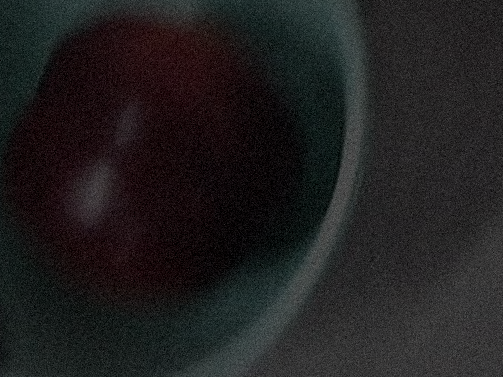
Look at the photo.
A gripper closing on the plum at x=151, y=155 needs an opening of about 5.5 cm.
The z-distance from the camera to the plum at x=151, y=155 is 19.8 cm.
